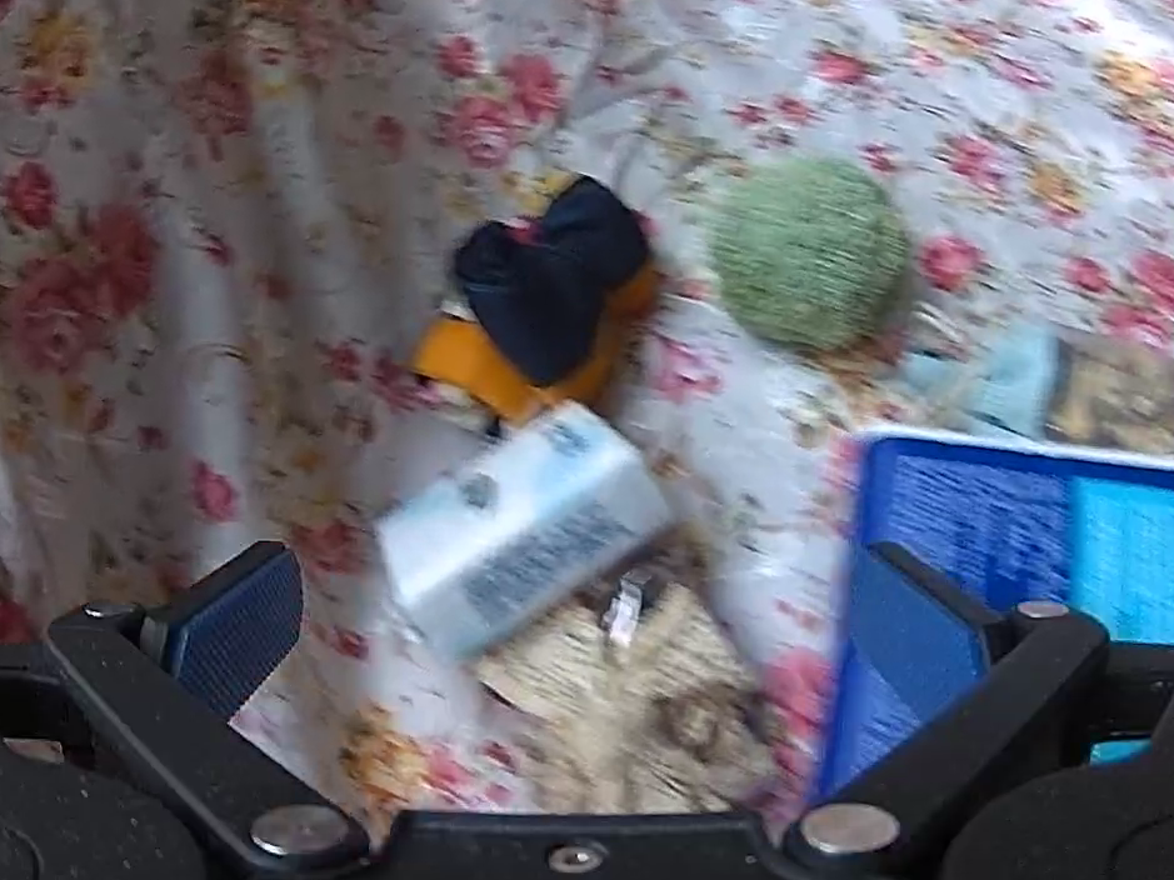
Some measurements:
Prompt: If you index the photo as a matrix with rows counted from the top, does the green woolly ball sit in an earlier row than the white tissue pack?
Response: yes

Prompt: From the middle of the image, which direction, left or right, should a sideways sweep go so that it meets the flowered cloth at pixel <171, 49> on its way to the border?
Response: left

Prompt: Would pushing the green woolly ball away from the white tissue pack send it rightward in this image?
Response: yes

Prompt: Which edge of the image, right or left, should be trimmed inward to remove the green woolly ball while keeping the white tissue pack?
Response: right

